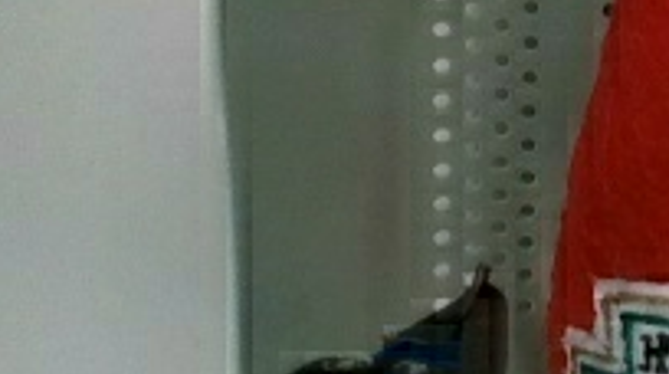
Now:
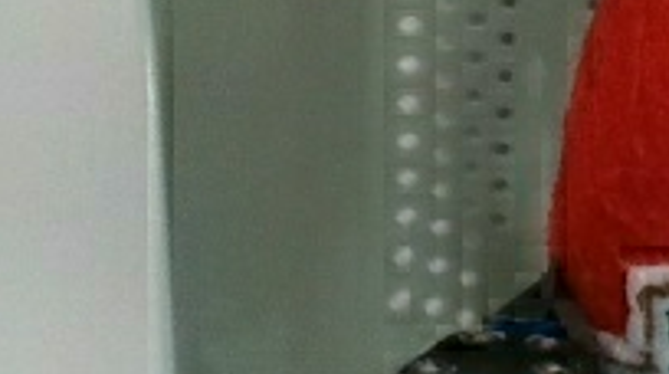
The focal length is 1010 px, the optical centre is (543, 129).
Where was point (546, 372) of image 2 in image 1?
on the gripper
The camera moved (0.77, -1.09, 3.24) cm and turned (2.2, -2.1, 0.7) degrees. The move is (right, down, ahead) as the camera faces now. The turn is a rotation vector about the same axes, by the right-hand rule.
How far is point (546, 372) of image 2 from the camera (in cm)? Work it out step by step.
In image 1: it moves with the camera, so can't triangulate
Depth ≈ 11.9 cm
